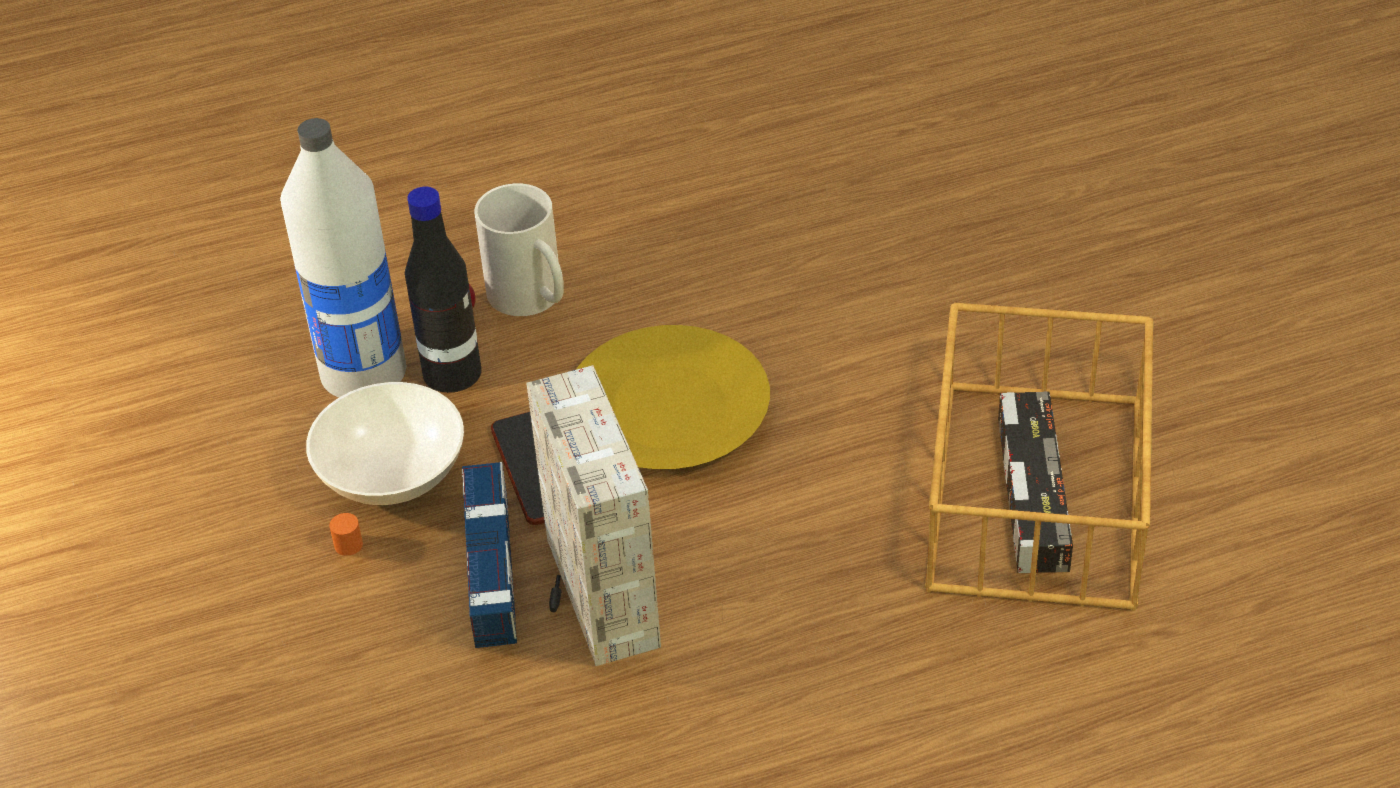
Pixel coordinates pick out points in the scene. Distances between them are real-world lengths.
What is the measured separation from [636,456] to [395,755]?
0.392 m

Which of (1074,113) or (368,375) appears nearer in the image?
(368,375)

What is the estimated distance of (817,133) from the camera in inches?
99.77

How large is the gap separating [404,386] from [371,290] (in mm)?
102

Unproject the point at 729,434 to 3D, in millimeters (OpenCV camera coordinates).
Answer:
(29, 39, 2190)

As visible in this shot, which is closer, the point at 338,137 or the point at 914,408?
the point at 914,408

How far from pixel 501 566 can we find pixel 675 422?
0.269 meters

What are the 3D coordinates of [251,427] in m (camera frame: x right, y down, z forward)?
(-0.446, 0.033, 2.240)

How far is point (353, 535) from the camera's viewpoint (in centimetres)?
210.0

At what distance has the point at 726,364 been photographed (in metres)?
2.260

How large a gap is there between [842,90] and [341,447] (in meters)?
0.761

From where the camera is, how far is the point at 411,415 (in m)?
2.214

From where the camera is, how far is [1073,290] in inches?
91.86

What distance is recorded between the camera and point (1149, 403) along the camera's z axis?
205.2 centimetres

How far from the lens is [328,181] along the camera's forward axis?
6.847 feet

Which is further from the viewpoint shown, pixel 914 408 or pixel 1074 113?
pixel 1074 113

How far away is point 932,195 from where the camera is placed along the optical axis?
2450 mm
